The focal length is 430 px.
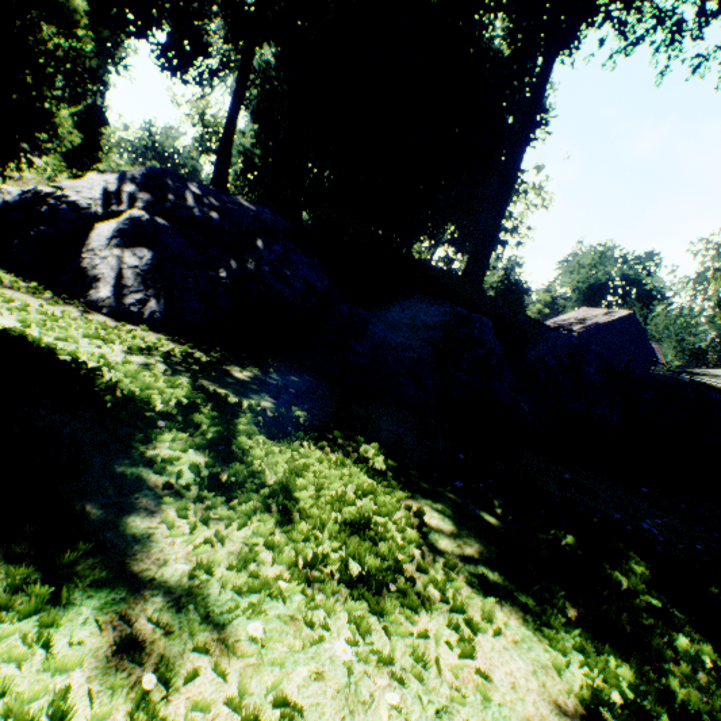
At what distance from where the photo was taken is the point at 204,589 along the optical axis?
215cm

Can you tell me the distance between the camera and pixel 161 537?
2.44 metres

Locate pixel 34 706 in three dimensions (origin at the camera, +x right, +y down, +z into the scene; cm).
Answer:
(-103, 110, 137)

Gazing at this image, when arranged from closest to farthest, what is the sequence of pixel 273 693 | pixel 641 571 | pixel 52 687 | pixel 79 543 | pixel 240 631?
pixel 52 687
pixel 273 693
pixel 240 631
pixel 79 543
pixel 641 571

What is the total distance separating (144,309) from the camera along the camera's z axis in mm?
7265

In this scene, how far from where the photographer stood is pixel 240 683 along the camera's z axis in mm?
1674

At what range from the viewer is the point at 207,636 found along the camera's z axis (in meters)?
1.87

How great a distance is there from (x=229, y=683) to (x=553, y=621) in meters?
2.18

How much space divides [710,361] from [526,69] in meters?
81.9

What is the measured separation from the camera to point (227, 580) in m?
2.19

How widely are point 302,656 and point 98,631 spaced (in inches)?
33.5

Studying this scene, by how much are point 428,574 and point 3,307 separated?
20.3ft

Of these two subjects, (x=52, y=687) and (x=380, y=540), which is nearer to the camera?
(x=52, y=687)

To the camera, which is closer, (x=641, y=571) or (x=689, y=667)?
(x=689, y=667)

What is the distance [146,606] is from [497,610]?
6.93 feet

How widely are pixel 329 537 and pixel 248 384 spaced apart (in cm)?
341

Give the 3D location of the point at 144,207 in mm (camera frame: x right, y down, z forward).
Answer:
(-4488, -3165, 8894)

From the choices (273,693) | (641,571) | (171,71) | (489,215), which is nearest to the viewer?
(273,693)

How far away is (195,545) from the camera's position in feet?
7.91

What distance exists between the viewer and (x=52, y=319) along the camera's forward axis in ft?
18.8

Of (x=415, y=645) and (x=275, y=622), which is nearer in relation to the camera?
(x=275, y=622)

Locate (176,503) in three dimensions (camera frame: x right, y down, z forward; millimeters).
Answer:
(-1142, 890, 2678)

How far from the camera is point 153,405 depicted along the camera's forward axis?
164 inches
